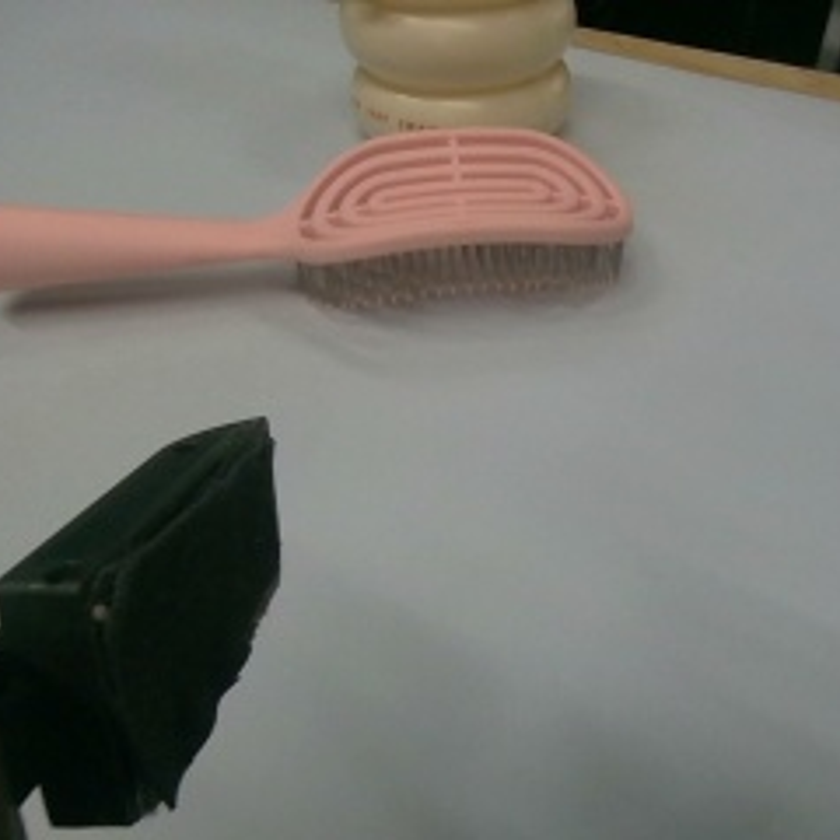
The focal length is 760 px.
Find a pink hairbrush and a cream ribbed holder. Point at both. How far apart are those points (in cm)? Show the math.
Pink hairbrush: at (456, 211), depth ≈ 24.3 cm
Cream ribbed holder: at (463, 64), depth ≈ 30.5 cm
Offset across the image ≈ 7.6 cm
Depth offset = 30.5 - 24.3 = 6.2 cm
Distance = sqrt(offset across the image^2 + depth offset^2) = sqrt(7.6^2 + 6.2^2) = 9.8 cm
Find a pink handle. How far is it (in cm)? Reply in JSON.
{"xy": [12, 246], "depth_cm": 24.1}
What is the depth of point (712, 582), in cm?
18.3
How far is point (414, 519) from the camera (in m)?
0.198
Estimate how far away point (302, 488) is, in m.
0.205
